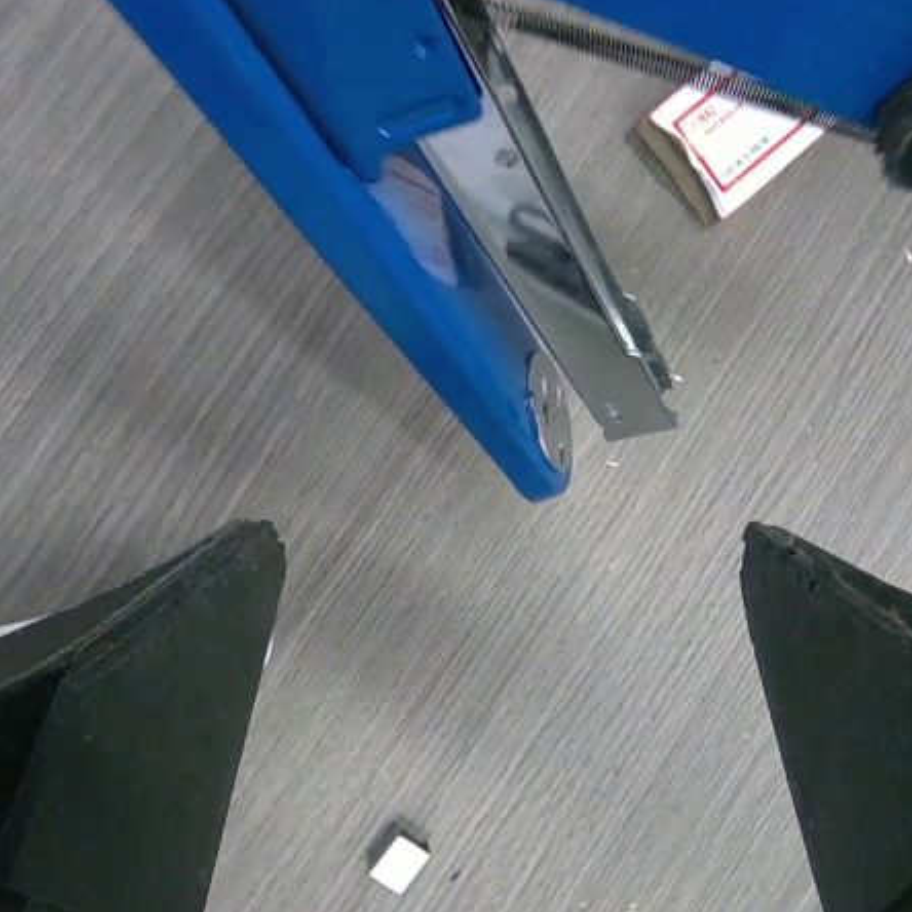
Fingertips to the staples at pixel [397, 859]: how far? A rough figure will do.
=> About 14 cm
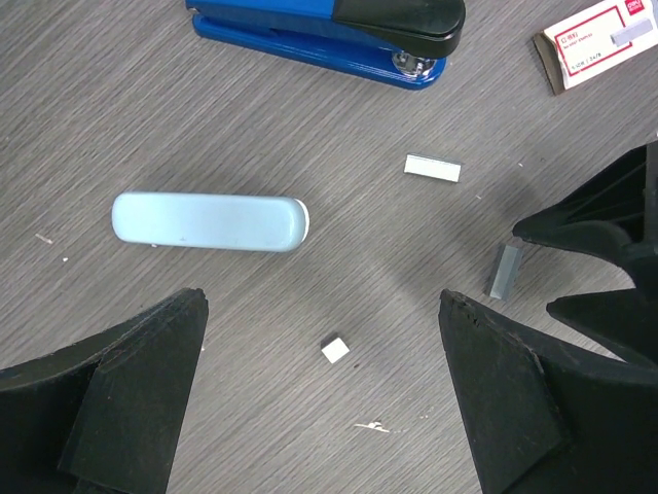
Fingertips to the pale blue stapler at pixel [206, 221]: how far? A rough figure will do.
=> About 9 cm
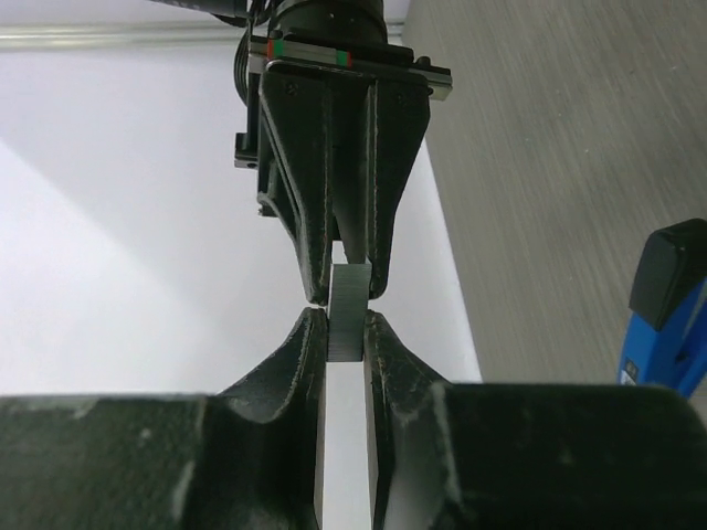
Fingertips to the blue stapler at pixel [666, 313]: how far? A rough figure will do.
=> About 21 cm
